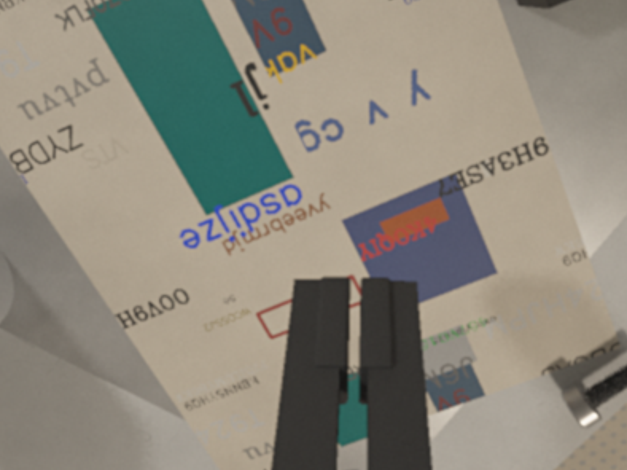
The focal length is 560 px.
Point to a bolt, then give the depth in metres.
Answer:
[600, 392], 0.259 metres

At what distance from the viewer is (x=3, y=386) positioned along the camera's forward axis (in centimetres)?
29.8

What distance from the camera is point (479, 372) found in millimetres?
273

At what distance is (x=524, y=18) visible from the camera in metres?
0.206

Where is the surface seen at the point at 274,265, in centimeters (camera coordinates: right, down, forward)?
(-1.7, 1.3, 25.8)

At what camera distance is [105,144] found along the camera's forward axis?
241 millimetres

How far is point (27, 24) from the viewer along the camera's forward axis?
8.81 inches

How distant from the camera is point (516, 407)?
28.1 centimetres

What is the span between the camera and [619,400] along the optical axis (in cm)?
27.4

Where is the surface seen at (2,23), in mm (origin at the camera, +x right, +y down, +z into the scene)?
(-121, -83, 224)

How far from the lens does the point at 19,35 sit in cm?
22.6
